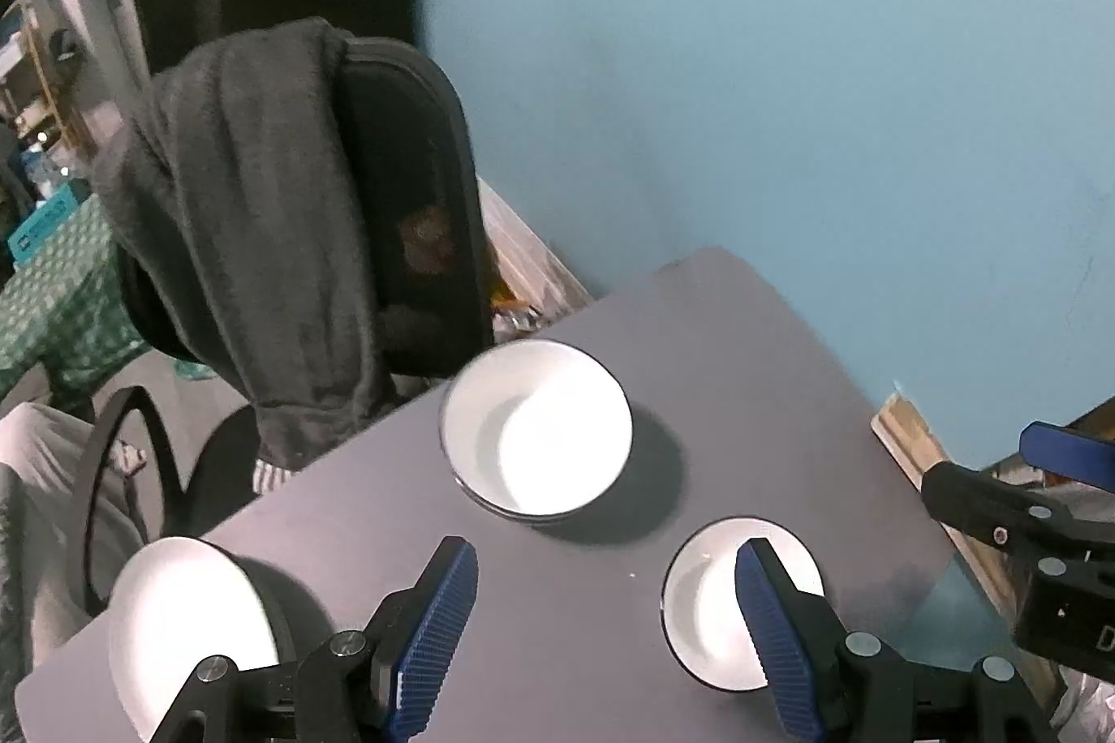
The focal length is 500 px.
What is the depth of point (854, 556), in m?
0.347
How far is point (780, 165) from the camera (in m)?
0.353
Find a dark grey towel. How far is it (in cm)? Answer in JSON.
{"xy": [225, 185], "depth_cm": 29.1}
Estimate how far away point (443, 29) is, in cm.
61.7
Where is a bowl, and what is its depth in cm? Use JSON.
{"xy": [535, 423], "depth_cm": 33.8}
